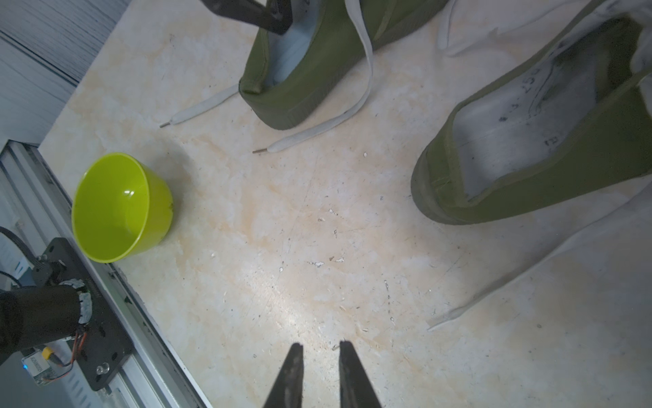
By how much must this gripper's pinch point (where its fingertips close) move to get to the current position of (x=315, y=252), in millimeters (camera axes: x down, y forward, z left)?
(-14, 141, 7)

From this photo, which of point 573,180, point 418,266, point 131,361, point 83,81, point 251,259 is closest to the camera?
point 573,180

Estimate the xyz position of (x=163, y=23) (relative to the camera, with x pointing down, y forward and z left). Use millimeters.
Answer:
(-252, 325, 226)

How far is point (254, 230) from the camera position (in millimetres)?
257

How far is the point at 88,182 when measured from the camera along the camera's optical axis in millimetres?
262

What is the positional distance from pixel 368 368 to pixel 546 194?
0.19 meters

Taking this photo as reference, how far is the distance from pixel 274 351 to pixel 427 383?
0.482 feet

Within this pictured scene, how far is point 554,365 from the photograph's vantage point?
0.585ft

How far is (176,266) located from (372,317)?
23.6 cm

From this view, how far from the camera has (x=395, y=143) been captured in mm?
226

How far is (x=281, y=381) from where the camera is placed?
0.234 ft

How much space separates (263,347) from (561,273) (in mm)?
275

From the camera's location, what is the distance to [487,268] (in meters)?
0.20

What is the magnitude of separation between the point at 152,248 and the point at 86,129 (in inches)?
8.56

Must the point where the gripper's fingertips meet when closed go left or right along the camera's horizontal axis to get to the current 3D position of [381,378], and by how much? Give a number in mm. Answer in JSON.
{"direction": "right", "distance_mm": 54}

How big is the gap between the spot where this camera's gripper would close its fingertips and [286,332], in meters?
0.16

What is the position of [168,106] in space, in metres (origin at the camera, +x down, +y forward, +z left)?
(-0.135, 0.307, 0.207)

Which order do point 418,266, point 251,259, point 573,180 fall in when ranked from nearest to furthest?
1. point 573,180
2. point 418,266
3. point 251,259

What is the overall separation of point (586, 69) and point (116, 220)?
1.537 feet

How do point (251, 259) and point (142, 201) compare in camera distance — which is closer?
point (251, 259)

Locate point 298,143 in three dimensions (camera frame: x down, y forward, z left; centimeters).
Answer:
(-7.3, 25.3, 2.6)

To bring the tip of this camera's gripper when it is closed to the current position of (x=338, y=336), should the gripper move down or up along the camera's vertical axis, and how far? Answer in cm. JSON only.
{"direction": "down", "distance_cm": 6.1}

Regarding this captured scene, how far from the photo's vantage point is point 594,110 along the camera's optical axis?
0.456 ft

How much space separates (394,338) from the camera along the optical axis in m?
0.21

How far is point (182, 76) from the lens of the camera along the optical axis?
0.31 m

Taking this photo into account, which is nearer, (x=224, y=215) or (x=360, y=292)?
(x=360, y=292)

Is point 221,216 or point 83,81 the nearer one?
point 221,216
